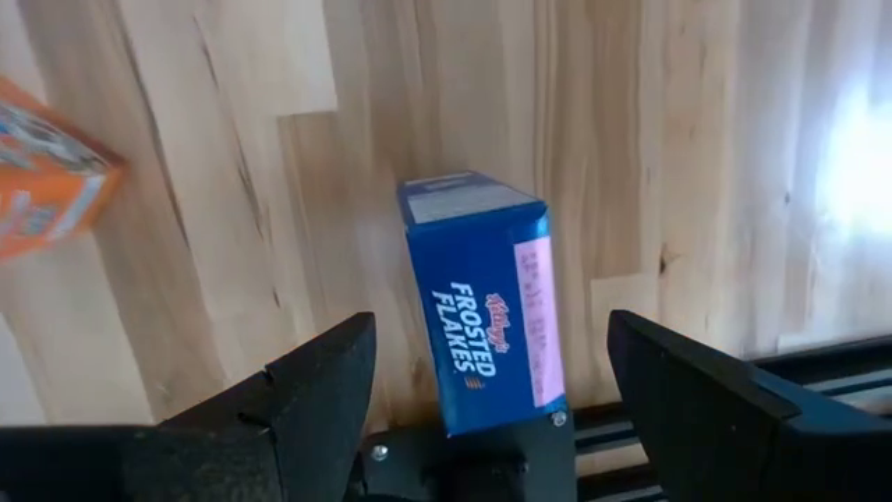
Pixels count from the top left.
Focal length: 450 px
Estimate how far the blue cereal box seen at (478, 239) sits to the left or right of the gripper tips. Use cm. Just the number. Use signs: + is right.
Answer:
-0.4
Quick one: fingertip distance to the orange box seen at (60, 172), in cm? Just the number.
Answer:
18.8
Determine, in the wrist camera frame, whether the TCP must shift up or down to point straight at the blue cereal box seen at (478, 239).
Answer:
up
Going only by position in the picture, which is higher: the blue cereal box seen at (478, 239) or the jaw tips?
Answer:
the blue cereal box seen at (478, 239)
